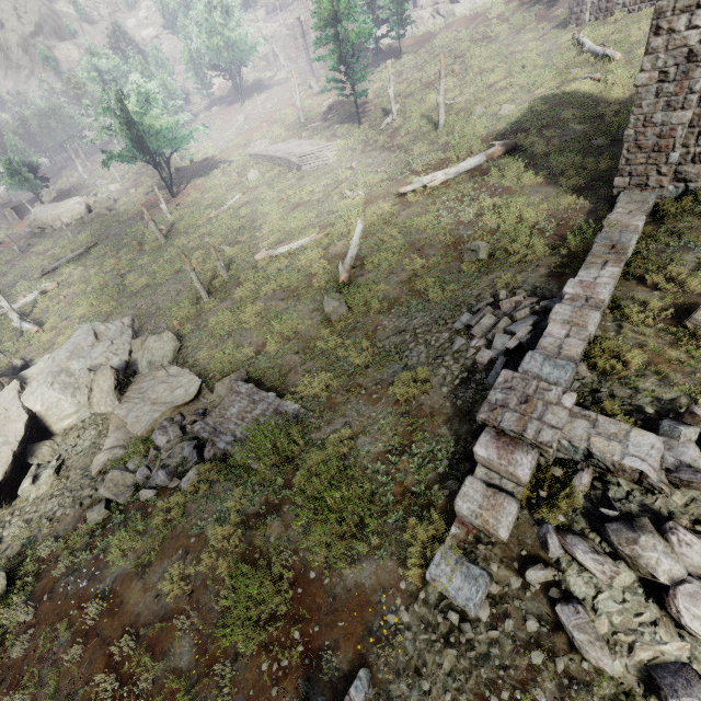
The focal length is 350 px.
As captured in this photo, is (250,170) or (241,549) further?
(250,170)

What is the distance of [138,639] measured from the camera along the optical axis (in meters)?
6.64

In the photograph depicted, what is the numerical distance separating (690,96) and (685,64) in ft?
2.56

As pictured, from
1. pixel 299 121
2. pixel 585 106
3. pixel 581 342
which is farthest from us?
pixel 299 121

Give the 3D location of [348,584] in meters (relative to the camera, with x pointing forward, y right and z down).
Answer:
(6.18, -0.03, 4.12)

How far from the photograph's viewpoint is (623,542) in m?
4.63

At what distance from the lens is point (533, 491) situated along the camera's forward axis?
5844 mm

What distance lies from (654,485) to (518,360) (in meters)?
3.37

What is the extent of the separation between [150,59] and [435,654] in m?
101

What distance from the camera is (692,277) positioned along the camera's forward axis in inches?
304

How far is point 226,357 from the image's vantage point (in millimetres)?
12805

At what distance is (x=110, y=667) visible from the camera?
643 cm

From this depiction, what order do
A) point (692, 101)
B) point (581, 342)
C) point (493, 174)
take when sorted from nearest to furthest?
1. point (581, 342)
2. point (692, 101)
3. point (493, 174)

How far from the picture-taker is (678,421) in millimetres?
5621

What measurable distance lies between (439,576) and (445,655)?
993 mm

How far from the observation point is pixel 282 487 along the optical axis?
802 cm

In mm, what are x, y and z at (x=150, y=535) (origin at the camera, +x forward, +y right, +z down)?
(8383, -4781, 4414)

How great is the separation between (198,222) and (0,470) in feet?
69.3

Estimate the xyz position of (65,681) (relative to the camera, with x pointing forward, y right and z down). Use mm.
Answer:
(6539, -5323, 6181)

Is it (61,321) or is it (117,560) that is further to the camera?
(61,321)

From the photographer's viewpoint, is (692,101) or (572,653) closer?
(572,653)

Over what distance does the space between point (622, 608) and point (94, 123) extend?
4420 cm

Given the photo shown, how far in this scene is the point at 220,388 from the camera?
11.8 m
